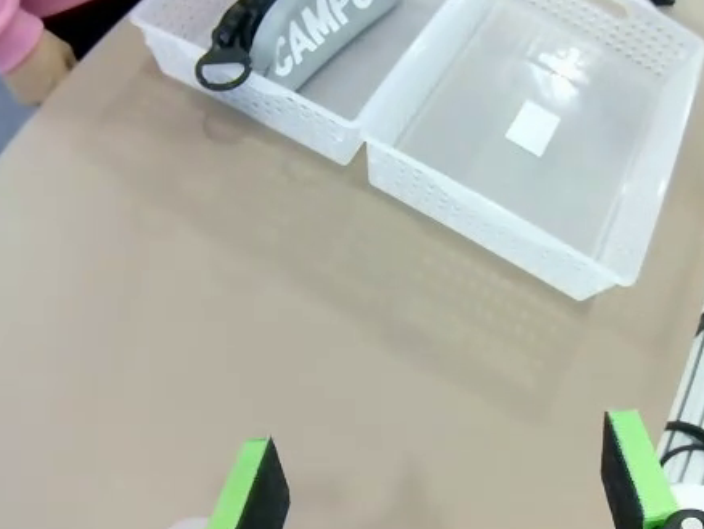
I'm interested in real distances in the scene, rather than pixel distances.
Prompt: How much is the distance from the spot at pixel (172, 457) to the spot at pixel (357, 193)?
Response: roughly 0.240 m

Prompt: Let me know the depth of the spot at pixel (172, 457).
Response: roughly 0.374 m

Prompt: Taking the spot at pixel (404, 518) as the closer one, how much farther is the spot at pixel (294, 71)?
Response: roughly 0.103 m

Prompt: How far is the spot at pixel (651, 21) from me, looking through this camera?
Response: roughly 0.467 m

